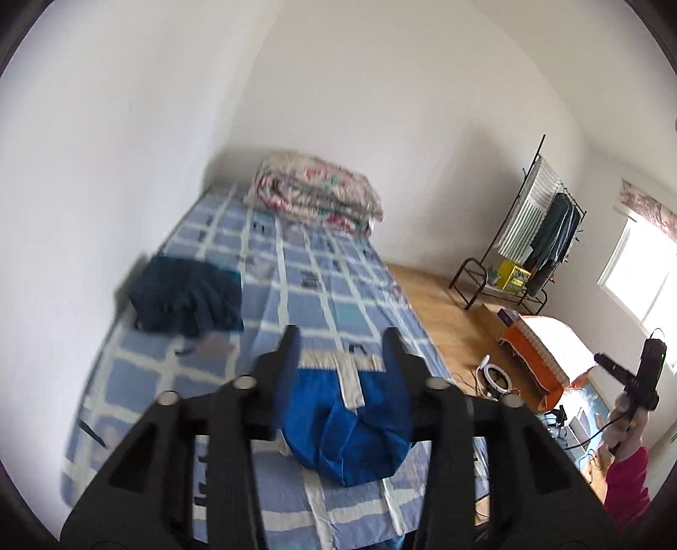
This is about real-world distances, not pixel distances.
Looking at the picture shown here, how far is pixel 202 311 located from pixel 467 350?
1.663 metres

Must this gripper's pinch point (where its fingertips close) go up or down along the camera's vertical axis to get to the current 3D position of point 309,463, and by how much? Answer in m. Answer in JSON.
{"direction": "down", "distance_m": 0.330}

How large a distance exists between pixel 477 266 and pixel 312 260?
1824 mm

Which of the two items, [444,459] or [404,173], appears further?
[404,173]

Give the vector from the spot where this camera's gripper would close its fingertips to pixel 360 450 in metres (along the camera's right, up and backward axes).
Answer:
(0.038, -0.335, -0.300)

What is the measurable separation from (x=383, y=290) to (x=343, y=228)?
539mm

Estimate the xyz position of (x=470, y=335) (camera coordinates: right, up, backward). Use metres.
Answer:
(0.992, -0.528, -1.789)

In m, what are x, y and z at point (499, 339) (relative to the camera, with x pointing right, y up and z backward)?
(1.307, -0.598, -1.814)

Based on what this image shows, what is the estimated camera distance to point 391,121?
5.554 feet

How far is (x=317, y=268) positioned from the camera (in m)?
1.077

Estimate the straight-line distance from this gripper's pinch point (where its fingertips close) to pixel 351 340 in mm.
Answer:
680

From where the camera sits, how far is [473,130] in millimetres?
1828

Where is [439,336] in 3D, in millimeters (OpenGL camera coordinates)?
(660, -466, -1624)

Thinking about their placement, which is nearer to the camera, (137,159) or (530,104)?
(137,159)

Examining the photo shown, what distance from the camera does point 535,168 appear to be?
1708 mm

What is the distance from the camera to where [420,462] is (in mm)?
469

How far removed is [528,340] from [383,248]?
1.479 meters

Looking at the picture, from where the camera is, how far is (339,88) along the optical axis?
149.5 cm

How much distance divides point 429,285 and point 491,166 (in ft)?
4.299

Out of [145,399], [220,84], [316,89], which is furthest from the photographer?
[316,89]

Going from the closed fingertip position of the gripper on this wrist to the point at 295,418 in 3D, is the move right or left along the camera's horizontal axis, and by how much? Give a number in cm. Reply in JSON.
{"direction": "left", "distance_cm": 8.7}

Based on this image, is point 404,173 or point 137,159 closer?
point 137,159

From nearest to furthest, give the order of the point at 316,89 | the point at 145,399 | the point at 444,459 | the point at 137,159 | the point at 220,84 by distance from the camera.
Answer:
the point at 444,459
the point at 145,399
the point at 137,159
the point at 220,84
the point at 316,89

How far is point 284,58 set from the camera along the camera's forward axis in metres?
1.294

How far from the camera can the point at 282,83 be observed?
1.401 metres

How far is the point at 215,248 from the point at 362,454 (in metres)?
0.837

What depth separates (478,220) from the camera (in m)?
2.344
